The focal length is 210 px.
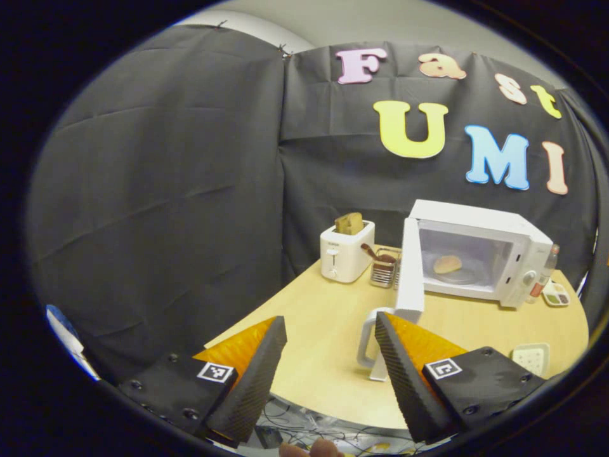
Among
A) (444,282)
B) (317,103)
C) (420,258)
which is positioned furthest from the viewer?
(317,103)

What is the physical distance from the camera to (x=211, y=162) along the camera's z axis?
71.8cm

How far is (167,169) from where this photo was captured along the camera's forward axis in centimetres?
56.8

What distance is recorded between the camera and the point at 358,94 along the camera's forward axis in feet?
2.615

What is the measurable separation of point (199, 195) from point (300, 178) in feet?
1.787

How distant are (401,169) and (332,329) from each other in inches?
31.97

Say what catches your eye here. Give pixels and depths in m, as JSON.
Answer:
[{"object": "swung-out door", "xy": [410, 273], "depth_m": 0.239}]

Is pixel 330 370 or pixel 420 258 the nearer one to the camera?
pixel 420 258

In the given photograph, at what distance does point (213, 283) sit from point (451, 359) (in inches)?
34.11

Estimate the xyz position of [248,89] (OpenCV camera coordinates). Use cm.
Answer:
(-30.7, -78.5, 76.1)

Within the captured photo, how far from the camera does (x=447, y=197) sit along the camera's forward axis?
2.519 ft

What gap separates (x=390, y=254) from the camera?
60.2 cm

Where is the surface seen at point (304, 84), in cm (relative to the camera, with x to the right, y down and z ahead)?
(-2.9, -94.5, 89.5)

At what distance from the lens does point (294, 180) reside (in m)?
1.064

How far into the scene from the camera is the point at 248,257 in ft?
3.052

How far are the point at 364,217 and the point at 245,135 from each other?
0.734 meters

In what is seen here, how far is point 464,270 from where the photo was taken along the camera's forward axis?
446 millimetres

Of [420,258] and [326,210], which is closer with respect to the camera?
[420,258]
